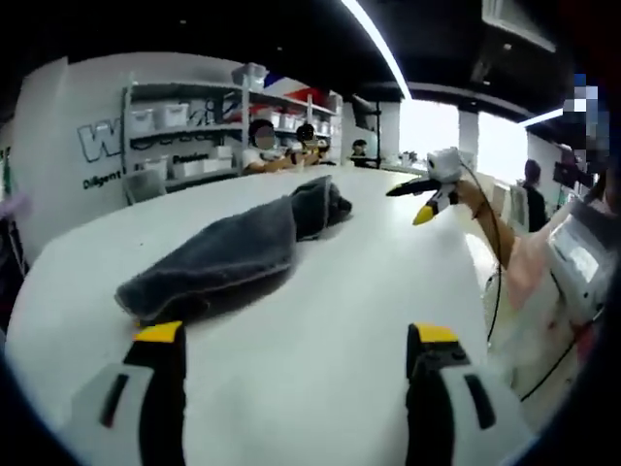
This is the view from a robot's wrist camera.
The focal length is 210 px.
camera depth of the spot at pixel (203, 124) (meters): 2.3
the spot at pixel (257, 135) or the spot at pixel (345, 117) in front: spot at pixel (257, 135)
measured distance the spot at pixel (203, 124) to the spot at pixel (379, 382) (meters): 3.2
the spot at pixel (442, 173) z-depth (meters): 0.3
